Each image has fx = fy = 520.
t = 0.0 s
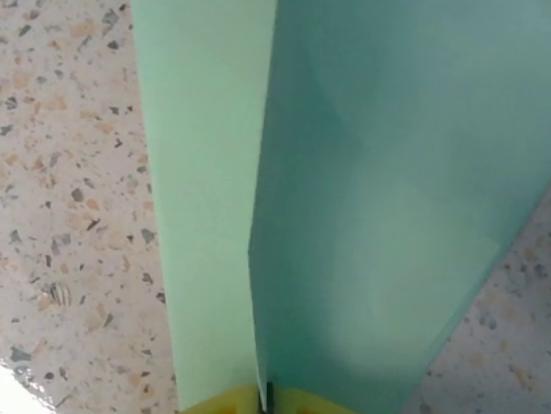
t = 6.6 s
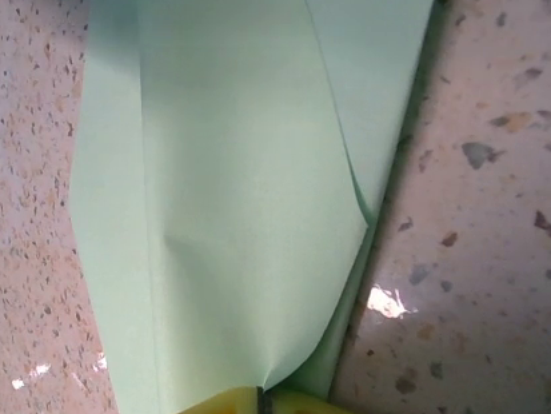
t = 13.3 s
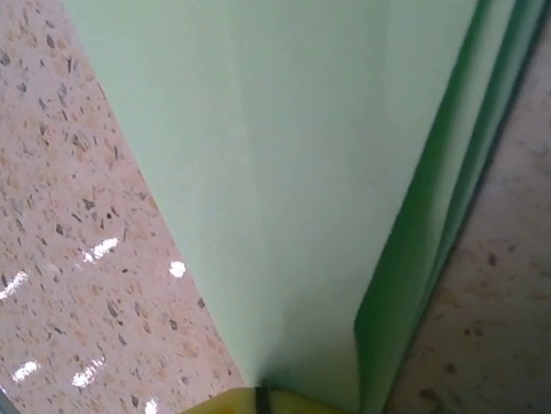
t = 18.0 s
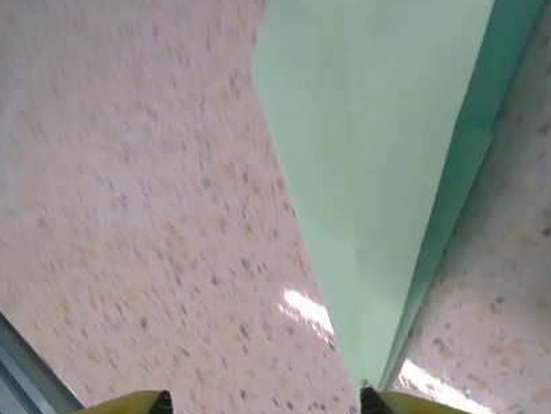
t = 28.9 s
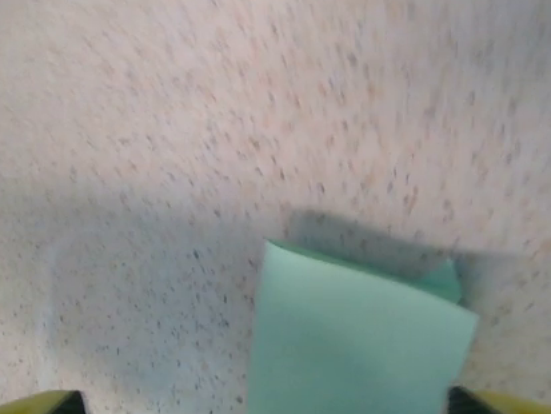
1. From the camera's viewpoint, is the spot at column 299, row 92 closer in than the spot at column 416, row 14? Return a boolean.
false
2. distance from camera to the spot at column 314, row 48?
21.9cm
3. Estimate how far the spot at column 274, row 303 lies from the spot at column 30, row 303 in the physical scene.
25.9cm
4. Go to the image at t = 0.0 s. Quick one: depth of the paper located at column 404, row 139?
10.8cm
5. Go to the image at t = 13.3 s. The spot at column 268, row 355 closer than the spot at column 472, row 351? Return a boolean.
false
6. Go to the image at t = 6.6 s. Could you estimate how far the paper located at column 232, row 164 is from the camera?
9.1cm
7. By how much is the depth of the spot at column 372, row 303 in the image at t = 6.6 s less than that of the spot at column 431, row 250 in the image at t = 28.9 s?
10.5cm
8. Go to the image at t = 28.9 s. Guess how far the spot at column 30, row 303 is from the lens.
39.6cm
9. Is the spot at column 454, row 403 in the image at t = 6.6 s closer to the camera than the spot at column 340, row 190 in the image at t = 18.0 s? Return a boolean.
true
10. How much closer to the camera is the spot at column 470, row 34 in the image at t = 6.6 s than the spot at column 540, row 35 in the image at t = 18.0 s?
7.5cm
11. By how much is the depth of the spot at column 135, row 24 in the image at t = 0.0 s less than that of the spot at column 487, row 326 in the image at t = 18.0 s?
3.6cm
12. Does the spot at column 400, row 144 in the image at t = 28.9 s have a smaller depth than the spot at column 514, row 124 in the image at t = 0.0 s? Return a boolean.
false
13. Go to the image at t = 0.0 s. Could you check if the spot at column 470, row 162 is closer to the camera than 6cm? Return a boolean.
false
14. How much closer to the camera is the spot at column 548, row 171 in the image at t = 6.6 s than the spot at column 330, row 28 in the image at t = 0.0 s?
5.0cm
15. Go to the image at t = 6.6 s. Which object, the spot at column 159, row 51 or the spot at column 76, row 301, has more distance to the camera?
the spot at column 76, row 301
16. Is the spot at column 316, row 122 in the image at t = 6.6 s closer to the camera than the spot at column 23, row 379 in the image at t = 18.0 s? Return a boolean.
true
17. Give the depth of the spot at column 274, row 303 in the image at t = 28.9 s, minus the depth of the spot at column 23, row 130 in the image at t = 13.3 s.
10.4cm
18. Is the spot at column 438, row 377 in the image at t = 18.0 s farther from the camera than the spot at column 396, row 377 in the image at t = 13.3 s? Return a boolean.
true
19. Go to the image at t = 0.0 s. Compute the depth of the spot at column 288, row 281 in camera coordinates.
10.3cm
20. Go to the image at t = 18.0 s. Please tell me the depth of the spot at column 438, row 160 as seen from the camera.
15.0cm
